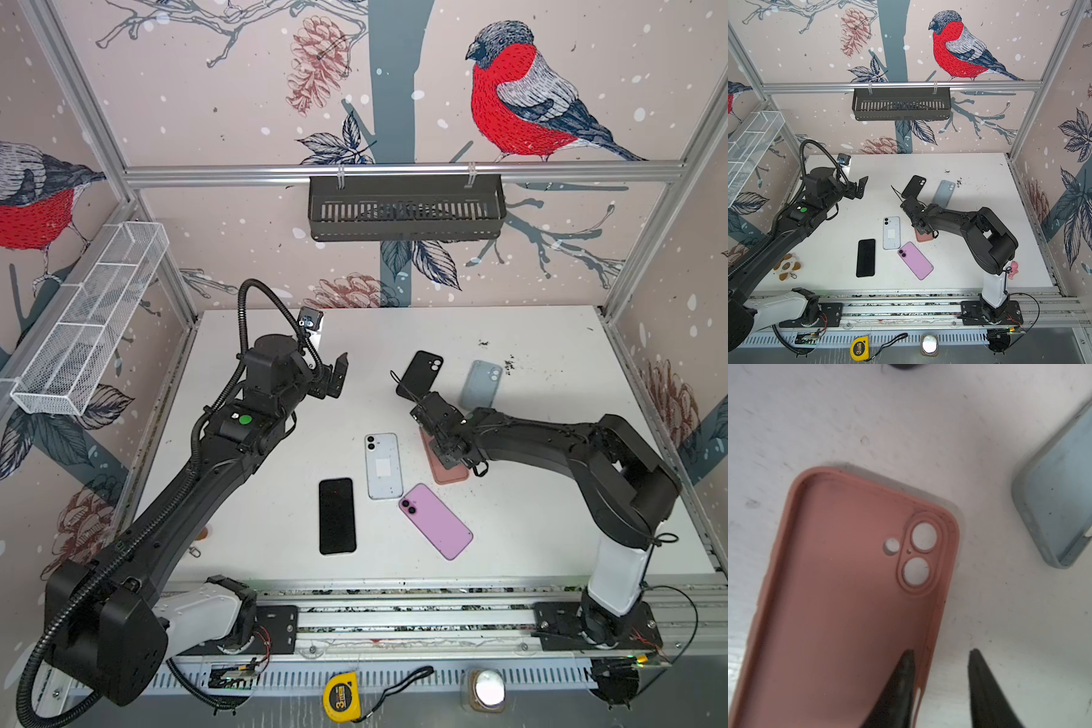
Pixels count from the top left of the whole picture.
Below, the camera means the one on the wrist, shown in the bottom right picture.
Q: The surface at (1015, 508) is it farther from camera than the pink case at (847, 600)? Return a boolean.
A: true
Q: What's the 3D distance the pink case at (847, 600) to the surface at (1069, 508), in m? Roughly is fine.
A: 0.16 m
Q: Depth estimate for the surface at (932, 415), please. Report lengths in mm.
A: 106 mm
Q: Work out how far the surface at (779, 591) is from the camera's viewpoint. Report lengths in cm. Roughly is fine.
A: 9 cm
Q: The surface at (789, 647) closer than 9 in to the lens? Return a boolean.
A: true
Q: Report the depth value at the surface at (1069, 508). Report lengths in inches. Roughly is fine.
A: 5 in
